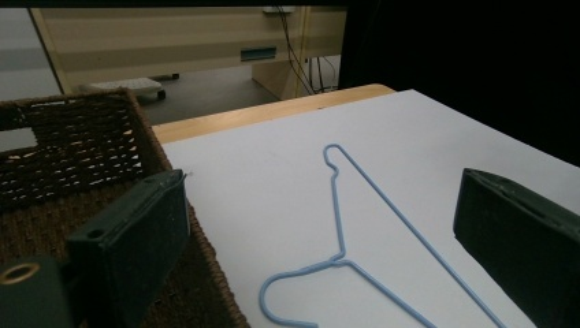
distance from point (121,99) to the basket at (75,157)?
A. 383 millimeters
B. 39 millimeters
C. 83 millimeters
D. 178 millimeters
Answer: C.
Between point (341,217) and point (73,26), what's the distance?
A. 1288 millimeters
B. 9330 millimeters
C. 2492 millimeters
D. 4822 millimeters
Answer: A.
Looking at this photo, what's the depth of point (121,99)?
A. 185 millimeters
B. 320 millimeters
Answer: B.
